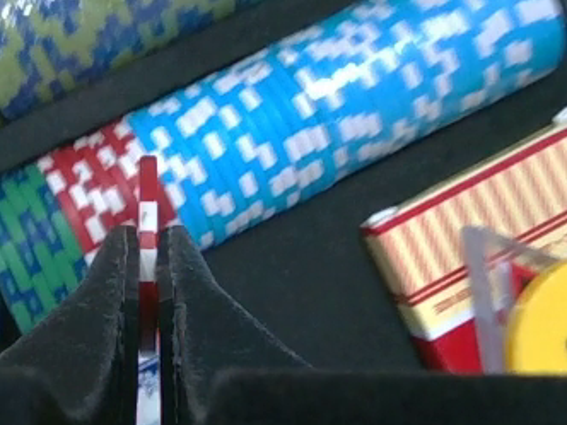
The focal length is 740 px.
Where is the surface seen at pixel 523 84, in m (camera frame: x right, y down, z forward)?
(0.061, -0.034, 0.204)

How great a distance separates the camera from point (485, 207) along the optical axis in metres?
0.198

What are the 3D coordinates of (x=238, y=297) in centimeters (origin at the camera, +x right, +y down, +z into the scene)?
(-1.2, 2.2, 19.3)

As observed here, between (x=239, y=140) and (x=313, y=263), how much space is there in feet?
0.134

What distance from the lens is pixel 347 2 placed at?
0.200m

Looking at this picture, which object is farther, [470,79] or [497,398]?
[470,79]

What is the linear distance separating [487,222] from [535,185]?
0.016 meters

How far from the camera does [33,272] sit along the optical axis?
0.551 ft

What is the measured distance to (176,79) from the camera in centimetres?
19.0

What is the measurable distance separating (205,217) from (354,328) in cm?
5.1

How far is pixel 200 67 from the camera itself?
0.191 meters

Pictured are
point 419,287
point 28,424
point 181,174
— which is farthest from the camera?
point 419,287

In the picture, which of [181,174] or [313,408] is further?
[181,174]

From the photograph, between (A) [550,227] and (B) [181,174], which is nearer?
(B) [181,174]

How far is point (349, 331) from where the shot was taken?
0.653ft

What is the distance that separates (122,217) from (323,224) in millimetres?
54

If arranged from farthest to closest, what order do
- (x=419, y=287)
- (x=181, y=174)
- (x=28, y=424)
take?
(x=419, y=287), (x=181, y=174), (x=28, y=424)

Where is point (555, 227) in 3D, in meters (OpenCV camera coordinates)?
(0.068, 0.003, 0.203)

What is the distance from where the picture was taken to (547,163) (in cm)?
20.2

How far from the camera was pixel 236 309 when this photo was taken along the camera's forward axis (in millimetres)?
99

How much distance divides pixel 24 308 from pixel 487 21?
0.431 ft

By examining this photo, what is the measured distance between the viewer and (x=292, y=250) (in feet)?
0.642

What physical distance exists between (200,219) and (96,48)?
0.161 feet
